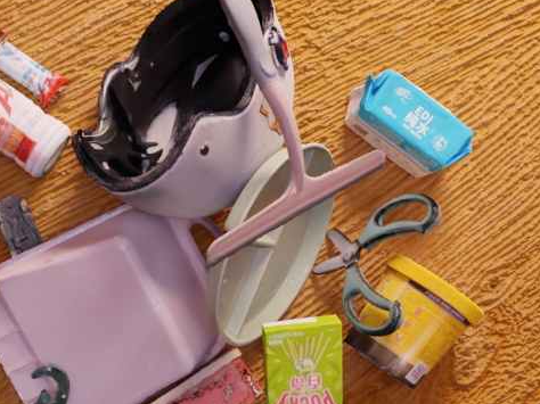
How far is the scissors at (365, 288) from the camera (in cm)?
113.2
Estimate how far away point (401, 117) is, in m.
1.137
